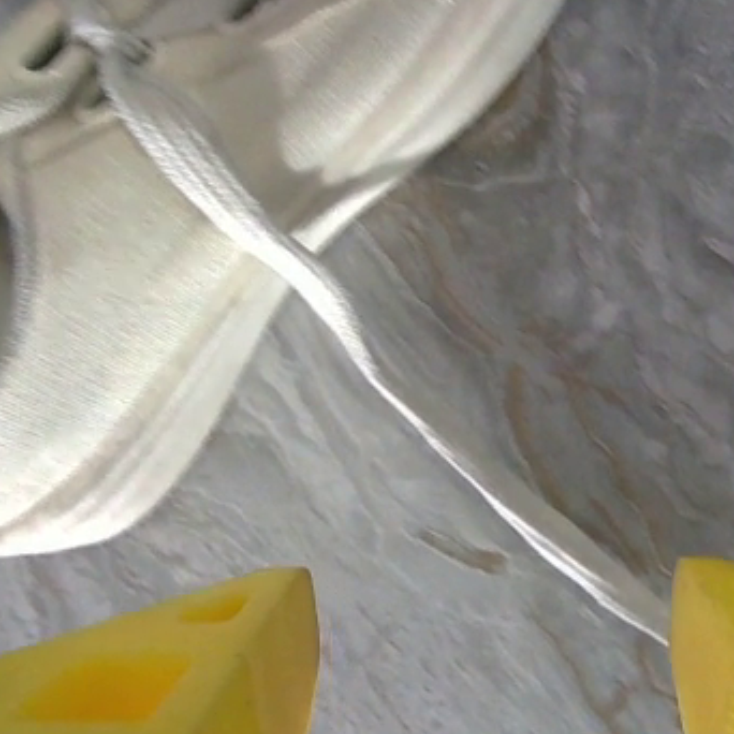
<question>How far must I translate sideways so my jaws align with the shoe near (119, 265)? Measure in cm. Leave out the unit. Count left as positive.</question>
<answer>7.6</answer>
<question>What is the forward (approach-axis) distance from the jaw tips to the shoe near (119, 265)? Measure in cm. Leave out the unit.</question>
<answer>8.7</answer>
